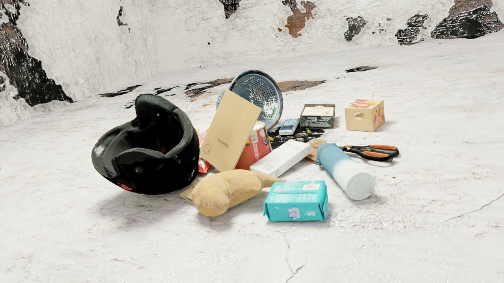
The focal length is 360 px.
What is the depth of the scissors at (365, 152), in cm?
97.4
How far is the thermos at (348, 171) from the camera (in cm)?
84.6
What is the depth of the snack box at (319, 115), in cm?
125.3
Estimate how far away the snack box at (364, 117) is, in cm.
114.8
